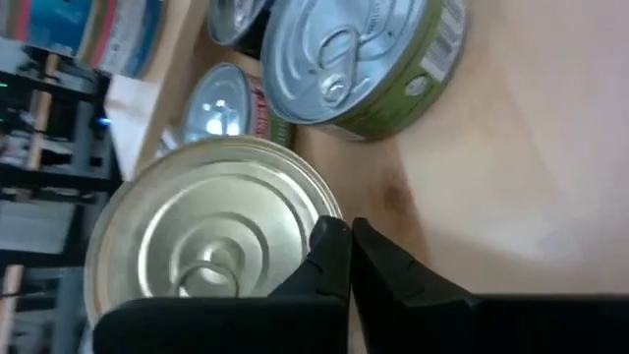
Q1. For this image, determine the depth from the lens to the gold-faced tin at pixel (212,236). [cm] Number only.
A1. 11.4

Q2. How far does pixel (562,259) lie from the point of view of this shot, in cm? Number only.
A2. 7.9

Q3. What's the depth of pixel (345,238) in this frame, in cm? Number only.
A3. 8.8

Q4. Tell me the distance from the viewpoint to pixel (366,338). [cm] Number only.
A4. 8.2

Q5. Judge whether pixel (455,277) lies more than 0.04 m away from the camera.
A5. yes

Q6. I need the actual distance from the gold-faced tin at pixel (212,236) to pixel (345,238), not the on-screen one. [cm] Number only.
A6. 5.2

